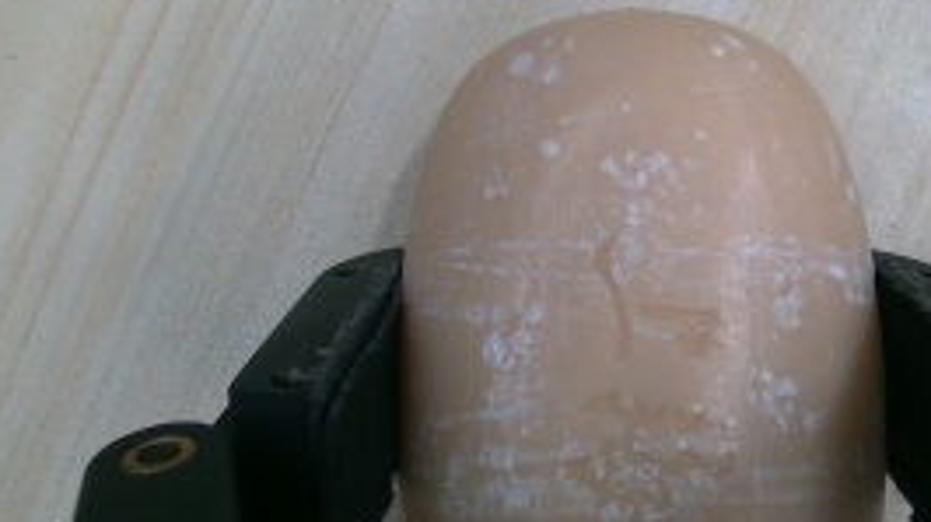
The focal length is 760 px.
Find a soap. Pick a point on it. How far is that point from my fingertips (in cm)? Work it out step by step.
Where the fingertips would meet: pixel (628, 306), depth ≈ 11.4 cm
Soap: pixel (642, 387), depth ≈ 7.2 cm
Ahead = object depth - fingertip depth = 7.2 - 11.4 = -4.2 cm
Right of the fingertips ≈ -0.2 cm
Down from the fingertips ≈ 0.5 cm
Total distance = √(ahead² + right² + down²) = √((-4.2)² + (-0.2)² + 0.5²) = 4.2 cm
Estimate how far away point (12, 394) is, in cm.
11.0
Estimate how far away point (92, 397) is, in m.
0.110
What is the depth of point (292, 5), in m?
0.117
